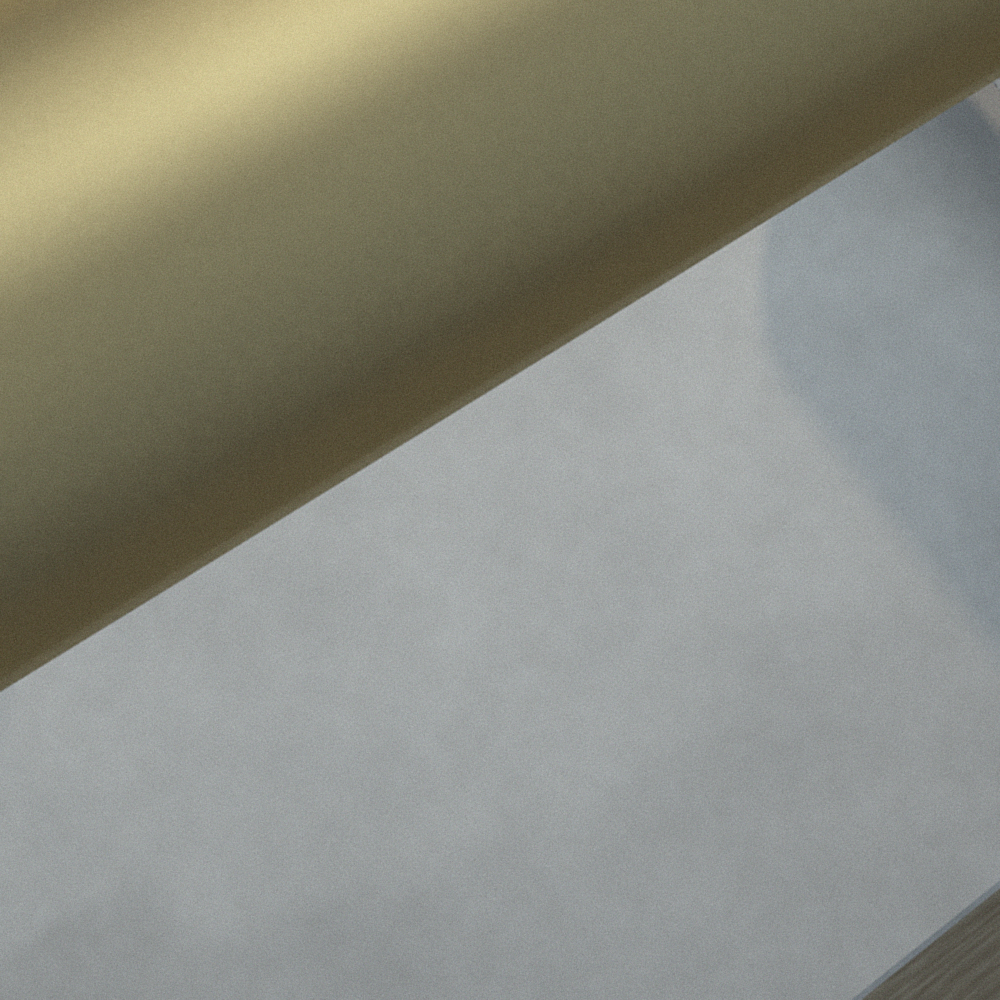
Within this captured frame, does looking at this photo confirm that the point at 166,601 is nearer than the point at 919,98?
No

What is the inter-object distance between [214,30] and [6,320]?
0.034m

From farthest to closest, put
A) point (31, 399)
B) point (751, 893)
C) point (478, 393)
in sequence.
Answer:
point (751, 893), point (478, 393), point (31, 399)

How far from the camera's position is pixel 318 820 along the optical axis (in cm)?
61.3

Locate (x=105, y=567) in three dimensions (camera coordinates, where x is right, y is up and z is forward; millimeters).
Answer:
(-37, -6, 185)

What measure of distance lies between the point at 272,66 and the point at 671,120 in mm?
42

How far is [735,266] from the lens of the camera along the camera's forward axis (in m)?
0.663

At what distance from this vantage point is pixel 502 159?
18.9cm

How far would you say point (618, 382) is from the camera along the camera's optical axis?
65.2 cm

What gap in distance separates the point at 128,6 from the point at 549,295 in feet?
0.164

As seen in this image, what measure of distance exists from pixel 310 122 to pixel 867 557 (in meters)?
0.477

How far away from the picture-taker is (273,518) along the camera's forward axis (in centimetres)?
20.5

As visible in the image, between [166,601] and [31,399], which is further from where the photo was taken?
[166,601]

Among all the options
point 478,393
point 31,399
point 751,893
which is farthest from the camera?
point 751,893

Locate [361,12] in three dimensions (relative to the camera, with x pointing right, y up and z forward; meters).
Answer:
(-0.013, 0.045, 0.185)

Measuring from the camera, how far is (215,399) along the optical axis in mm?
181

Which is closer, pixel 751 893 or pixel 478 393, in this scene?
pixel 478 393

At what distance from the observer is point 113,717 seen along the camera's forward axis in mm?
622

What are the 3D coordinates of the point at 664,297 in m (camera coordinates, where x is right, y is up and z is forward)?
(0.055, 0.067, 0.660)

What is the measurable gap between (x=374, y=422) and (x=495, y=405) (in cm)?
45.3

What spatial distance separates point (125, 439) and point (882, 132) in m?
0.096

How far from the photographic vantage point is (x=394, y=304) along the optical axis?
18.8 cm

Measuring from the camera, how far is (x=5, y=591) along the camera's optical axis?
0.582 feet
